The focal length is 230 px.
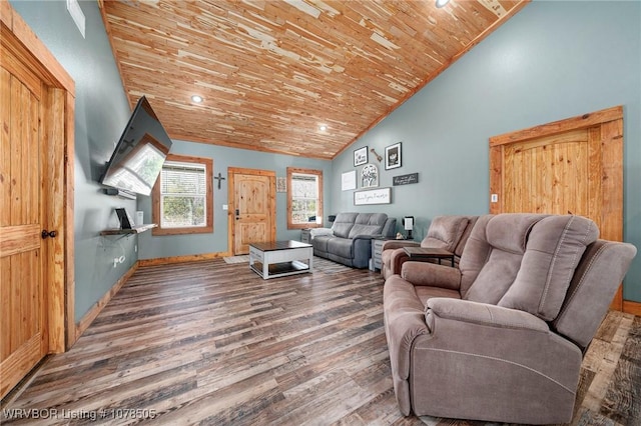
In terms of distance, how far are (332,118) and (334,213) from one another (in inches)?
100

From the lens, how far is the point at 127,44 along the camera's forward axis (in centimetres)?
279

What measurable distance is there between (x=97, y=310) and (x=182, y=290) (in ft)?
2.73

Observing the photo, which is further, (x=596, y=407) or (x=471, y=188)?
(x=471, y=188)

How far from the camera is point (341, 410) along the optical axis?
1183 mm

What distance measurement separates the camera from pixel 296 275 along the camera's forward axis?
3.60 m

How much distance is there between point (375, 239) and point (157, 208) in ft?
13.7

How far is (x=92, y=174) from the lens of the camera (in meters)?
2.18

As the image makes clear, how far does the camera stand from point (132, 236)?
373 centimetres

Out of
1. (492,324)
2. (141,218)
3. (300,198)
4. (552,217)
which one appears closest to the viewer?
(492,324)

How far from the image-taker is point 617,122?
2223 mm

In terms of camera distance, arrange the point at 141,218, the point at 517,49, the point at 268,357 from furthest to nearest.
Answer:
1. the point at 141,218
2. the point at 517,49
3. the point at 268,357

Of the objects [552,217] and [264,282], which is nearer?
[552,217]

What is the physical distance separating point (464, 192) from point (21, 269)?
4514mm

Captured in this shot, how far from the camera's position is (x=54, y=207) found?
1621mm

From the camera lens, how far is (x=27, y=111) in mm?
1429

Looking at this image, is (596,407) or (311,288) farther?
(311,288)

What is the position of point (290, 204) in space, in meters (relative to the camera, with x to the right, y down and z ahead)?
(-0.76, -0.22, 5.91)

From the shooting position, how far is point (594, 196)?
2471 millimetres

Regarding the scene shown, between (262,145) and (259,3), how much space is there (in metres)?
3.10

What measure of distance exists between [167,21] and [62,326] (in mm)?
3097

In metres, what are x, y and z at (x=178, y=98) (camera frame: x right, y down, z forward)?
(-2.28, -1.85, 3.69)

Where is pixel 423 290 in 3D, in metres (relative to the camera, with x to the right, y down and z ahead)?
(0.81, 0.61, 1.80)
